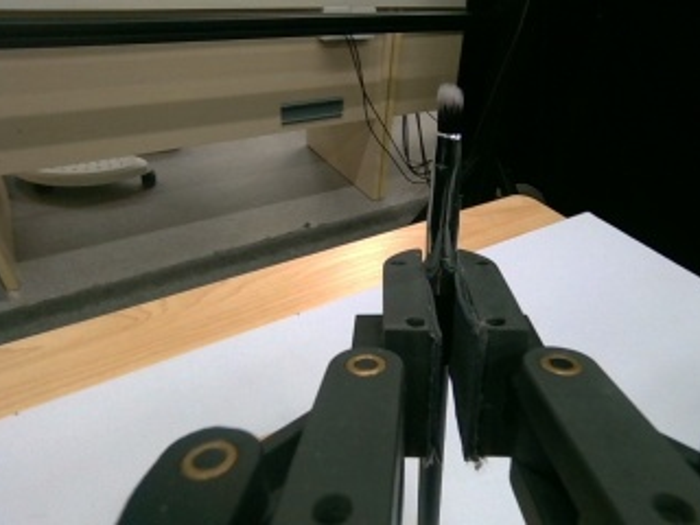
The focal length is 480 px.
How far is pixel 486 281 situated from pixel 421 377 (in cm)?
2.6

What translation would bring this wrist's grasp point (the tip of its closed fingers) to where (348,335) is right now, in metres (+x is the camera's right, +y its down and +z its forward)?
(-0.019, 0.053, 0.279)

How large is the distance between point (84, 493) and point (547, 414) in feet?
1.01

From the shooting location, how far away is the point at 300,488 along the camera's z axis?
0.05m

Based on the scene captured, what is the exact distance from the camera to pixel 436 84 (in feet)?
5.42

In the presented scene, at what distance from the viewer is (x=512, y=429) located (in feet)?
0.25

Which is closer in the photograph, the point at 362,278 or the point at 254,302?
the point at 254,302

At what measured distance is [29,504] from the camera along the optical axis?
0.28 metres

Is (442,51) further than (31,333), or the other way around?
(442,51)

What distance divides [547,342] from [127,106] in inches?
47.52

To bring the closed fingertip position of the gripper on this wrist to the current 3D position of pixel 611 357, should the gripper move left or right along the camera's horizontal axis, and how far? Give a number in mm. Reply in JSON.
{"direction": "right", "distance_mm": 199}

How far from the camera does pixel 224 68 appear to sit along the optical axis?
129.1 cm

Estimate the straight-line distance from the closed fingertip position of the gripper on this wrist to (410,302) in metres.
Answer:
0.03

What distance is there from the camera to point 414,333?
79 millimetres

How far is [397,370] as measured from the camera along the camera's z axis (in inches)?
2.75

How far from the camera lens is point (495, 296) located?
0.09 meters

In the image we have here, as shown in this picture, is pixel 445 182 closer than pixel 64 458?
Yes

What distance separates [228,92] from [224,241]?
0.46 meters

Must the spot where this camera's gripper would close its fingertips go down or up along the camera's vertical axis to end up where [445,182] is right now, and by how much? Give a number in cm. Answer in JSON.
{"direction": "up", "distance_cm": 2.3}

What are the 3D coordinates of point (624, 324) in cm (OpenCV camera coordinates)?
(25.0, 5.7, 41.1)

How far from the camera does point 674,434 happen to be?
0.32 m

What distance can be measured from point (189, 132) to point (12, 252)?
0.62 metres

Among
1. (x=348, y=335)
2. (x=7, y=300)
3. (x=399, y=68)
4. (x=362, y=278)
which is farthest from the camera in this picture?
(x=399, y=68)

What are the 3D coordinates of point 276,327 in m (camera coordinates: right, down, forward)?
(-0.059, 0.053, 0.398)

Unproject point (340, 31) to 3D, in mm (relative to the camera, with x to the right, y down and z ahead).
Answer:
(-21, -533, 1098)

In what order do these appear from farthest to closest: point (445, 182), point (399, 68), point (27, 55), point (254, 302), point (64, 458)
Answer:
point (399, 68) → point (27, 55) → point (254, 302) → point (64, 458) → point (445, 182)

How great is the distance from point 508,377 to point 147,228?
65.71 inches
